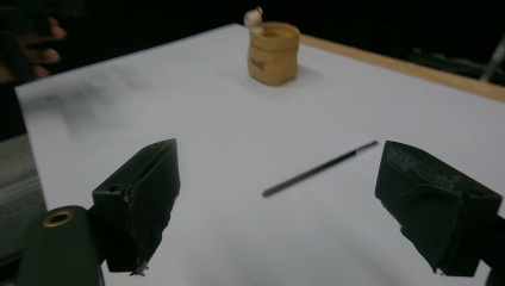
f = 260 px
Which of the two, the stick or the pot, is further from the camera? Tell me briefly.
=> It's the pot.
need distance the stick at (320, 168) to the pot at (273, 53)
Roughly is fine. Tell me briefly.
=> Approximately 0.20 m.
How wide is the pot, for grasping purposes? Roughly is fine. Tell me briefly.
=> It measures about 0.08 m.
